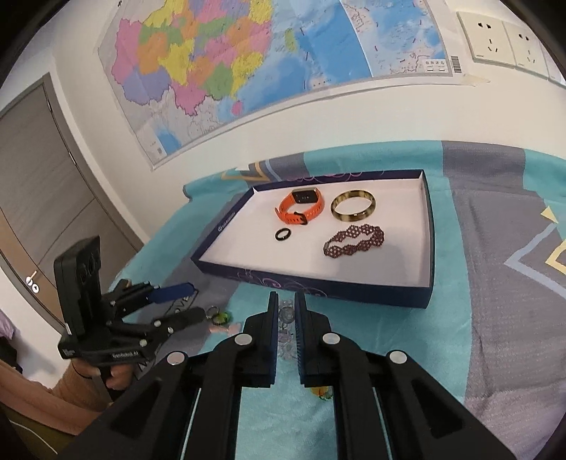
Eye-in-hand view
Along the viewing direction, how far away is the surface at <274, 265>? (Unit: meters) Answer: About 0.263 m
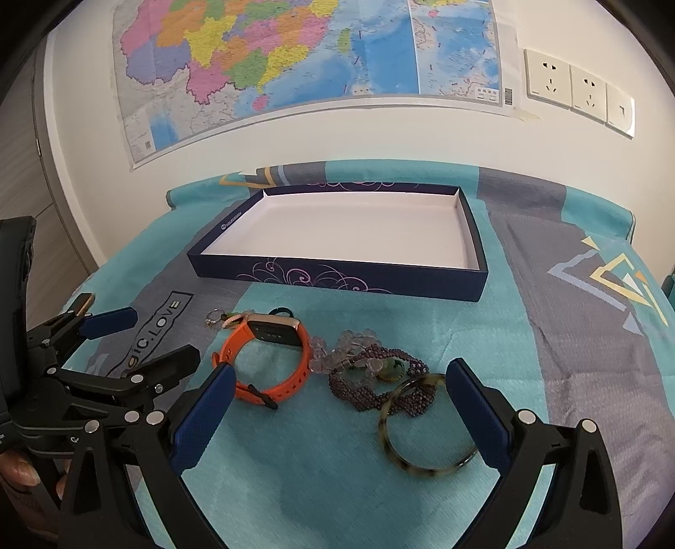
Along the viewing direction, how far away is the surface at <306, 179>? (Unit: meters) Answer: About 0.425 m
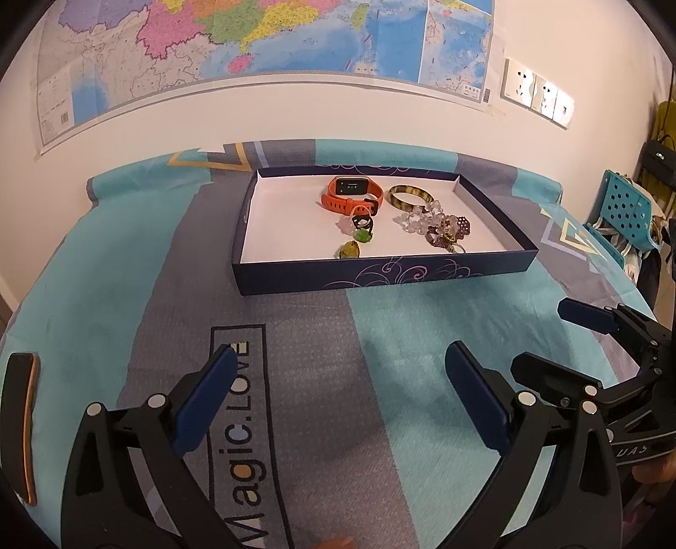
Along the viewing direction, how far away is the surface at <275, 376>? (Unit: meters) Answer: About 0.147 m
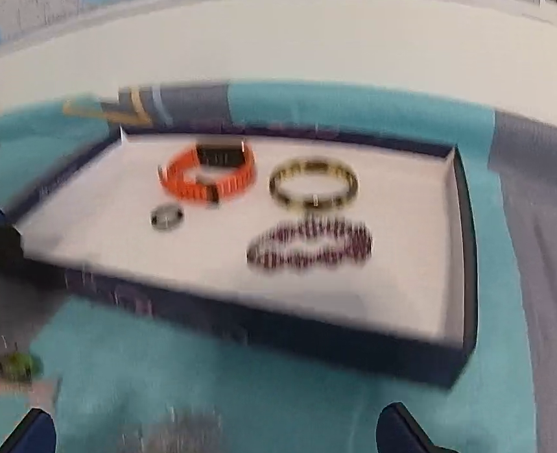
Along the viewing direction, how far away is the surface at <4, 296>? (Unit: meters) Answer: About 0.214 m
